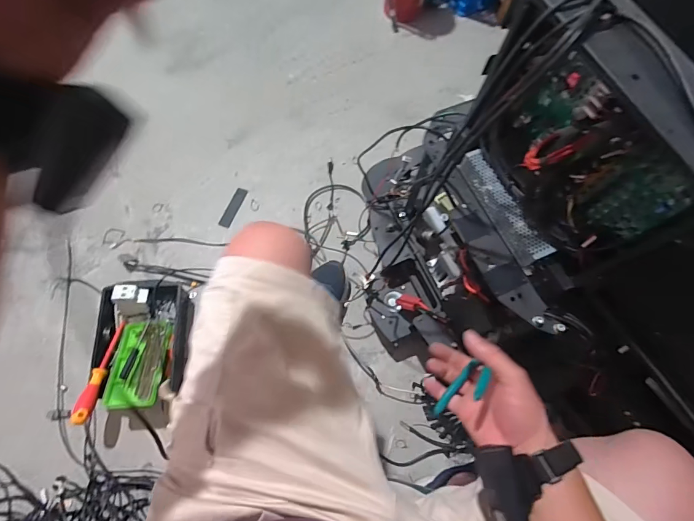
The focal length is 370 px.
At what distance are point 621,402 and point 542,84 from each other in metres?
0.679

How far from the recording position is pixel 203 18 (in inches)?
50.16

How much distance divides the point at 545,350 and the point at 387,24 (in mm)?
1135

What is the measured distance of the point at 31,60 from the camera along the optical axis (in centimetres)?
17.6

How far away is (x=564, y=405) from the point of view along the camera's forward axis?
78.9 cm

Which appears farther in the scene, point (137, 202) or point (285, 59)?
point (285, 59)

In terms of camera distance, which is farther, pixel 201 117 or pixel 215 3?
pixel 215 3

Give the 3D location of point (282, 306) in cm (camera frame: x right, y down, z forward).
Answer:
(-7.1, 5.0, 41.2)

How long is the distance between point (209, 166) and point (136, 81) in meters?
0.424

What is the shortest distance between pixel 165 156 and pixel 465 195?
0.870m

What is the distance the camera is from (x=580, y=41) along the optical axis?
0.347m

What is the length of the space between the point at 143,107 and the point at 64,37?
3.595 feet

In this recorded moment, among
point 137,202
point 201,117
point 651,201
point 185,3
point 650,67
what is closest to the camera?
point 650,67

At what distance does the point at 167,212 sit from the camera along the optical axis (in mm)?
1001

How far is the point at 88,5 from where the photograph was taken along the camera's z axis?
20.3 centimetres

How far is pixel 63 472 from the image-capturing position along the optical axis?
2.512 feet

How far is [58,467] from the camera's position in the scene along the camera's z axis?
2.525 ft

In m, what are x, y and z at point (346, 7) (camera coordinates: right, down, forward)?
(-0.003, -0.895, 1.324)

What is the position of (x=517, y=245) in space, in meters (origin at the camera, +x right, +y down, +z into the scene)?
(0.241, -0.021, 0.529)

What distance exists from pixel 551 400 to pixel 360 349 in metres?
0.424

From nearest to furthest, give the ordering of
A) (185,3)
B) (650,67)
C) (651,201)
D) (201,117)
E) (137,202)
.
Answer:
(650,67) < (651,201) < (137,202) < (201,117) < (185,3)

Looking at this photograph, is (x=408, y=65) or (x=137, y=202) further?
(x=408, y=65)

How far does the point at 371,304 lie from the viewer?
84.8cm
